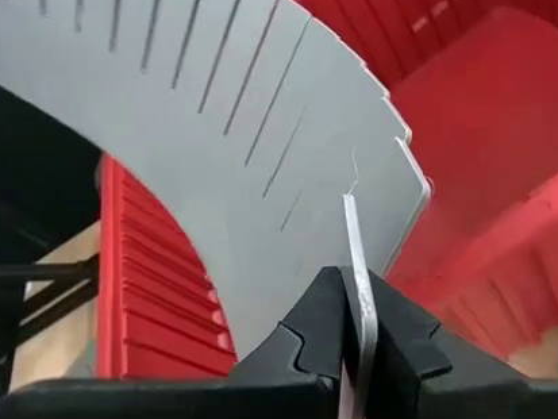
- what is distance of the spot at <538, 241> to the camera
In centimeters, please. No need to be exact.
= 22
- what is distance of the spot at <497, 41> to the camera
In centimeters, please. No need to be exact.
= 56
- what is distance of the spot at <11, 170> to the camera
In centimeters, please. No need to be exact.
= 93
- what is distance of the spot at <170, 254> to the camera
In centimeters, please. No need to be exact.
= 48
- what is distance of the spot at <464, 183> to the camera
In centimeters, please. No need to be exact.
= 48
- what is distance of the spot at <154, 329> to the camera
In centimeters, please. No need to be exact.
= 39
